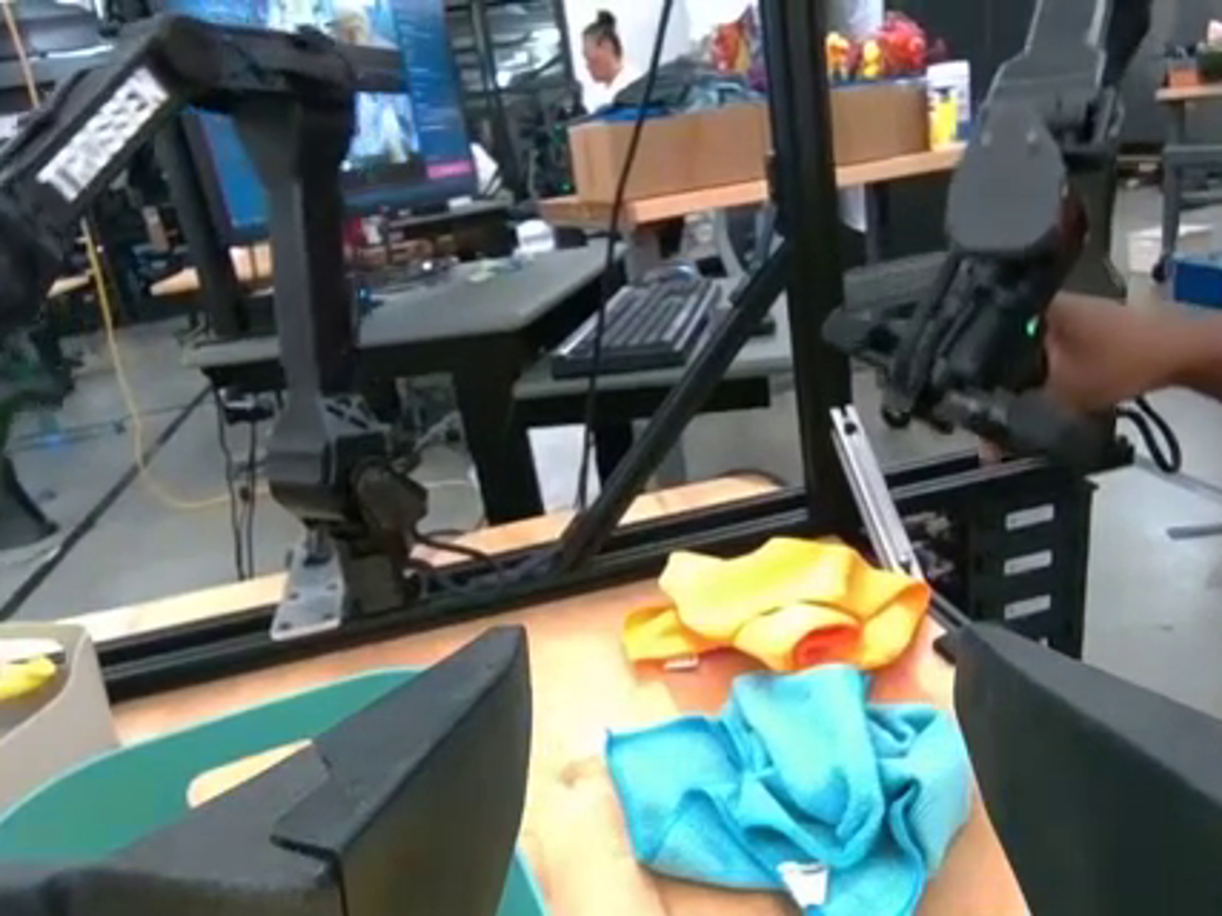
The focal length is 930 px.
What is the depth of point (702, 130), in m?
2.65
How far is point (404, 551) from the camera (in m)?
0.71
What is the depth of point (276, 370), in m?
1.22
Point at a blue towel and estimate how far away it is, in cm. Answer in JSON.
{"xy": [794, 797], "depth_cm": 42.7}
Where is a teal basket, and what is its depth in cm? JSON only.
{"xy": [115, 800], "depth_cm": 37.7}
